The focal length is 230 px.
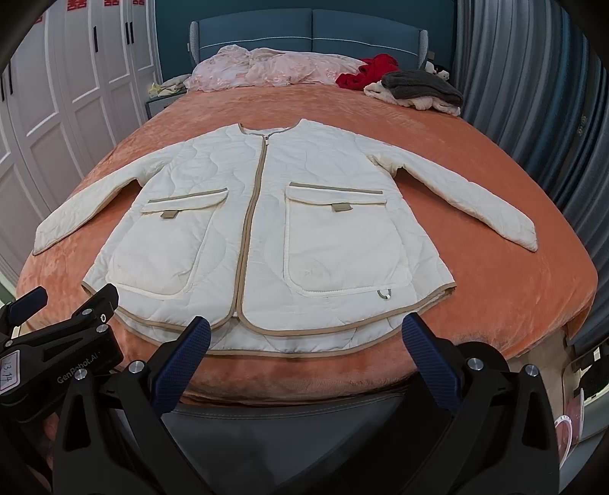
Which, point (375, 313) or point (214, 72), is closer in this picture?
point (375, 313)

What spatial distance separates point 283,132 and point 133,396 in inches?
23.78

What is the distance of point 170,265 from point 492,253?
1.623ft

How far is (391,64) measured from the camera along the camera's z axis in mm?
1109

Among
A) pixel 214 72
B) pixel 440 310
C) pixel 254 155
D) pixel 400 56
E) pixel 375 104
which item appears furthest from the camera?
pixel 400 56

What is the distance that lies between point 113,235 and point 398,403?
469 millimetres

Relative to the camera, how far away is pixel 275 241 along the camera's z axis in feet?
0.954

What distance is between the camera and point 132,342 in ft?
0.704

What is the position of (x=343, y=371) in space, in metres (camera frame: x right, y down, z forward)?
(0.041, 0.129, 0.216)

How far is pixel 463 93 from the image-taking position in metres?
1.354

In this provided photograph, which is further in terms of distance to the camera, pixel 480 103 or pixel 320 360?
pixel 480 103

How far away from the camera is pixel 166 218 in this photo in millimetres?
315

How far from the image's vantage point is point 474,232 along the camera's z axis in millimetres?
339

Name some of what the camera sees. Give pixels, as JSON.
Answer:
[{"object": "grey curtain", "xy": [533, 95]}]

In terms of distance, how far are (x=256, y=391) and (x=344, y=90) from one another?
4.546ft

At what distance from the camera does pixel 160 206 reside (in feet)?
1.105

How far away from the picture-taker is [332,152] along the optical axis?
0.460 meters

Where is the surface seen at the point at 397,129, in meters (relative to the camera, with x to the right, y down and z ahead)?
(0.318, -0.401, 0.678)
